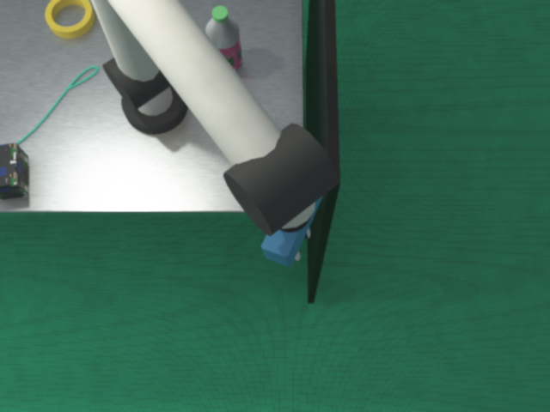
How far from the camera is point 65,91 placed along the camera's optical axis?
1.409 metres

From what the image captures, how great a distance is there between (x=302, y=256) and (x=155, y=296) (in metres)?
0.511

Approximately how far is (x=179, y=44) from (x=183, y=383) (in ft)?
4.868

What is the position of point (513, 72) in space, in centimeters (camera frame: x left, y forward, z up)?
(-89.1, 245.3, 49.9)

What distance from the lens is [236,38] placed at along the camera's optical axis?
1.310 meters

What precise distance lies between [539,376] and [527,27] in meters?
1.308

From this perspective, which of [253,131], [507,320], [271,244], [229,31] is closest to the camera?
[253,131]

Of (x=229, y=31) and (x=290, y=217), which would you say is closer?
(x=290, y=217)

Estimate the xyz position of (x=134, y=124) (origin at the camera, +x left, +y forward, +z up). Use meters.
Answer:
(0.290, 1.355, 0.168)

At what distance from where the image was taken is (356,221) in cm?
227.0

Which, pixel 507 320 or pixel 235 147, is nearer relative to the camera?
pixel 235 147

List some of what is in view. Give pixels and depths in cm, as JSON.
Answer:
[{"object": "bottle", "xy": [226, 37], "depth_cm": 129.2}]

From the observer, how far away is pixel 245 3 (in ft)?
4.862

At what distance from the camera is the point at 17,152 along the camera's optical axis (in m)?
1.302

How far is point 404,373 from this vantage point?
209.9 centimetres

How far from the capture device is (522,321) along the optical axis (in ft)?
7.048

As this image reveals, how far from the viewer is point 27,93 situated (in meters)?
1.414

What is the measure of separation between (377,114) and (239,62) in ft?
3.636
